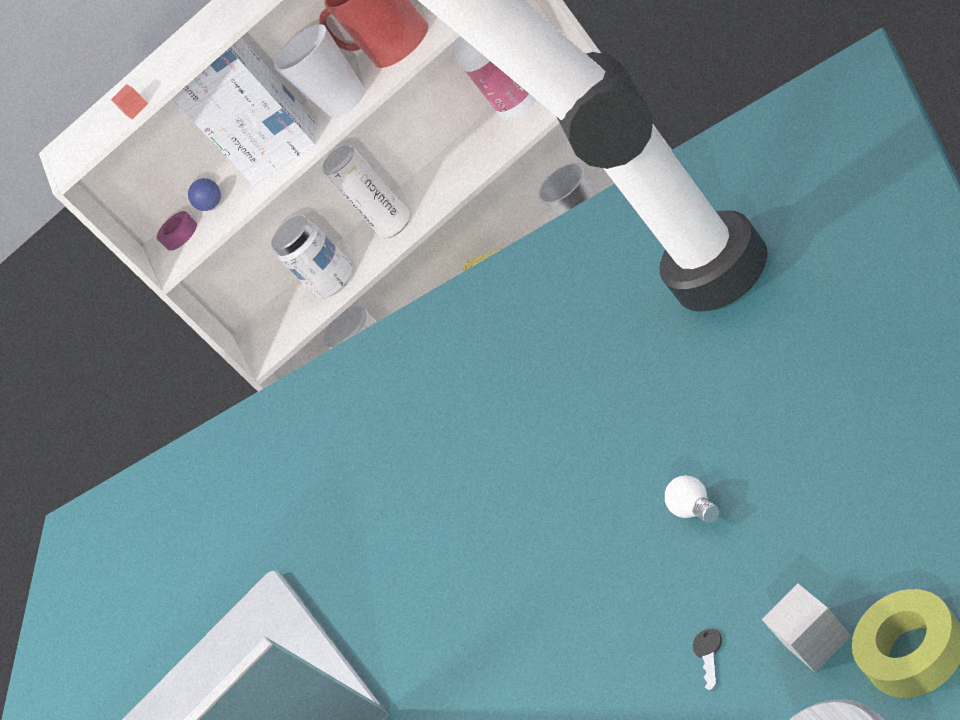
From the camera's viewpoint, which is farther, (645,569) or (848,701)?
(645,569)

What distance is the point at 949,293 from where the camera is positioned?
117.4cm

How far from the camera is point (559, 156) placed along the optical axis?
2.428m

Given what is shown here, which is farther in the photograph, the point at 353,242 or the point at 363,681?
the point at 353,242

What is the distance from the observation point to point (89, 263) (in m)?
3.858

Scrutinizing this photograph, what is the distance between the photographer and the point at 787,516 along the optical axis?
1127 millimetres

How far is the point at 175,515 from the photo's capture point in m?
1.591

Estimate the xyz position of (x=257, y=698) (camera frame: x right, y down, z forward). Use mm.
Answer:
(-140, 213, 1064)

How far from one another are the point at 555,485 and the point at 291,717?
289mm

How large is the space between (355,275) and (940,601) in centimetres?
138.6

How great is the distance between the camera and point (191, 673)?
54.71 inches

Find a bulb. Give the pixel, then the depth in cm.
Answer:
(690, 499), 115.8 cm

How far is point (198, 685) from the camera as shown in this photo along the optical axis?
4.505 ft

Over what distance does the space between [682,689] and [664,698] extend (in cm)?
1.4

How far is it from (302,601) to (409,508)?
0.115 metres

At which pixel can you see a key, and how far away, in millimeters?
(708,653), 1086 millimeters

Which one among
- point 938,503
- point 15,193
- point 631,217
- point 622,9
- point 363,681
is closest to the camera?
point 938,503

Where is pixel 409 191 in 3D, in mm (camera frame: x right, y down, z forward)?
(-98, -233, 2340)

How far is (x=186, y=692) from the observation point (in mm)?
1377
